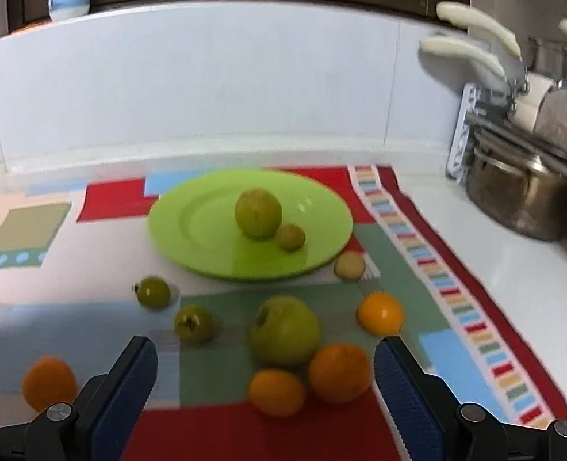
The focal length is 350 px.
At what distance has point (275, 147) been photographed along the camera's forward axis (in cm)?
48.9

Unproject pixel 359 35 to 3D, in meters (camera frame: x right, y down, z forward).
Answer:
(0.107, -0.270, 0.432)

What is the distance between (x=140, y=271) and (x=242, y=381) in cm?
15.6

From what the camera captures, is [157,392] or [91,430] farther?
[157,392]

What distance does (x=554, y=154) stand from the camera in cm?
34.2

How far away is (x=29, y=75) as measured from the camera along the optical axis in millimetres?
355

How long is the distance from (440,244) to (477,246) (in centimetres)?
5.8

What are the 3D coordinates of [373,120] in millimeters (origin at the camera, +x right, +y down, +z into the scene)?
(137, -166, 508)

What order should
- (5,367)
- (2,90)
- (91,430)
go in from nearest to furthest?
(91,430) < (5,367) < (2,90)

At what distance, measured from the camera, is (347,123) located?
1.648 feet

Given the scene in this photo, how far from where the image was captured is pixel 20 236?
350 millimetres

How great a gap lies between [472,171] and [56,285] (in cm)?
56.7

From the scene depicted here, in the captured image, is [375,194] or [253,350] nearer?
[253,350]

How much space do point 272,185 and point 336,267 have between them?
169mm

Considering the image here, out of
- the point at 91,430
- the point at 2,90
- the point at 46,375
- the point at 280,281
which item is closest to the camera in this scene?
the point at 91,430

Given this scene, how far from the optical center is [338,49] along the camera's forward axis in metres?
0.438

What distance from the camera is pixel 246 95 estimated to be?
0.452m

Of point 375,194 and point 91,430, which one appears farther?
point 375,194

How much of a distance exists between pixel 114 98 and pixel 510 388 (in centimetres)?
54.1

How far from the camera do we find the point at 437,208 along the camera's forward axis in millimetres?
468

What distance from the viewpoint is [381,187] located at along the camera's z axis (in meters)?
0.488

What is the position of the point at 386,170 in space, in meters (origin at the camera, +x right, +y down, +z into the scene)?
(0.153, -0.088, 0.504)

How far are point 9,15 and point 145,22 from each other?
25.2 centimetres
